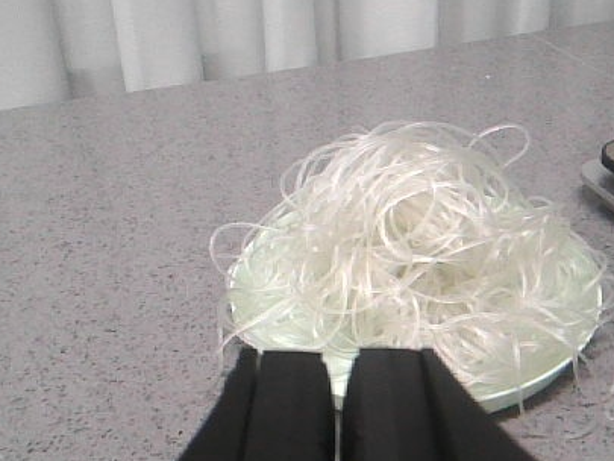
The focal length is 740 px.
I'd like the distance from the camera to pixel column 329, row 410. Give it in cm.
10.0 centimetres.
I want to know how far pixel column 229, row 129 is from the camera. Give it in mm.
594 millimetres.
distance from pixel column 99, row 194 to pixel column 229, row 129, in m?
0.126 metres.
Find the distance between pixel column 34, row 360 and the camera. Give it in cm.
37.1 centimetres.
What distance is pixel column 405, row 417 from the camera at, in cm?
9.8 centimetres.
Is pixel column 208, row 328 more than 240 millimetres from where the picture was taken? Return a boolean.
True
